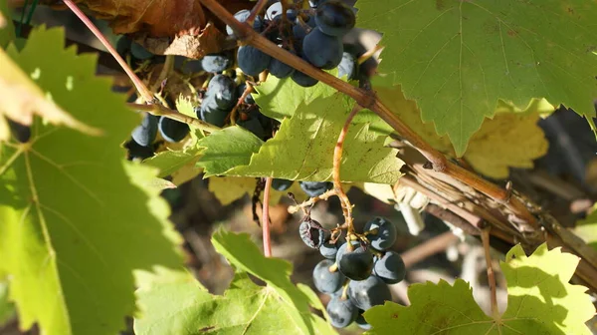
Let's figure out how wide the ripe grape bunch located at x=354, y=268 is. approx. 3.6 cm
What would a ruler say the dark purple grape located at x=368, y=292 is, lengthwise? approx. 1.6 cm
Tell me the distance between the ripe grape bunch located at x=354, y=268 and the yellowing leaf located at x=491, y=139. approx. 13.9 cm
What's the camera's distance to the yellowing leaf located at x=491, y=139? approx. 46.7 cm
